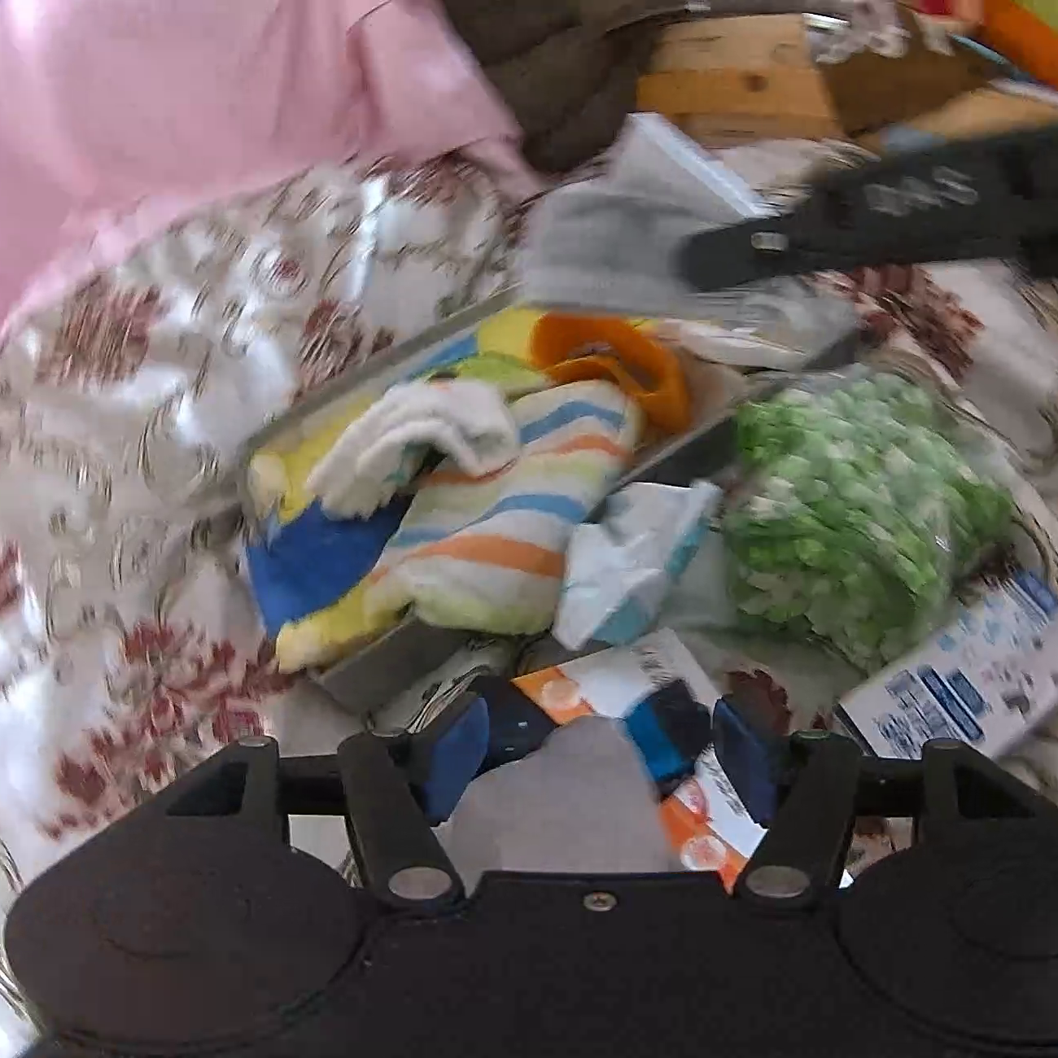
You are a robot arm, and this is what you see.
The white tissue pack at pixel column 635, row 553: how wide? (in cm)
I'd estimate 4.1 centimeters.
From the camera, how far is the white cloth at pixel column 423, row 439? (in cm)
About 27.4 centimeters.
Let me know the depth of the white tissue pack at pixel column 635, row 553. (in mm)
Roughly 210 millimeters.
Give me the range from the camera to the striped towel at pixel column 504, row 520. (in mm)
Roughly 236 millimeters.
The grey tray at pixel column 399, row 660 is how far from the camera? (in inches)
9.6 inches, roughly.
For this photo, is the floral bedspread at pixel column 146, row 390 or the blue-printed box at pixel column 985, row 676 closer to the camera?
I'd say the blue-printed box.
